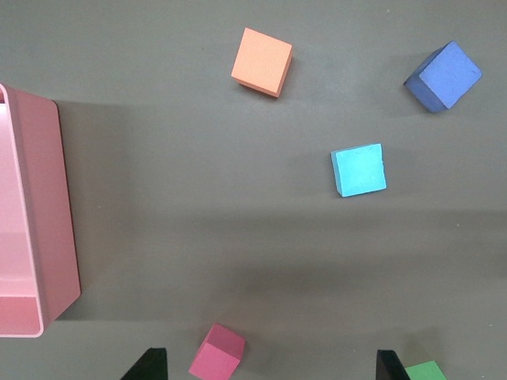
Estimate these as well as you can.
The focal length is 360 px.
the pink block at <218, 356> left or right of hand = left
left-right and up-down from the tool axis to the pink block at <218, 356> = 10.6 cm to the left, 16.7 cm down
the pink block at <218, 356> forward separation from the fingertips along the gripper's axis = 34.9 cm
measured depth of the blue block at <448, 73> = 43.8 cm
